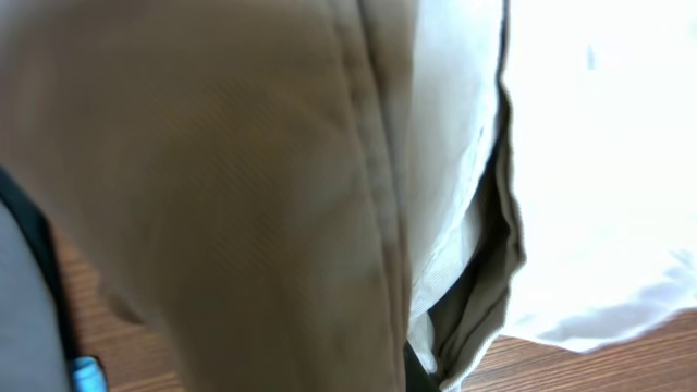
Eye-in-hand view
sensor-to-point (145, 156) distance - 7.5 centimetres
farther one between point (677, 246) and point (149, 200) - Point (677, 246)
measured depth of point (317, 44) - 8.3 centimetres
estimated depth of point (674, 329) - 31.6 centimetres
3D dist point (677, 246) to point (36, 357) - 48.2 centimetres
distance camera to point (245, 72) - 7.8 centimetres
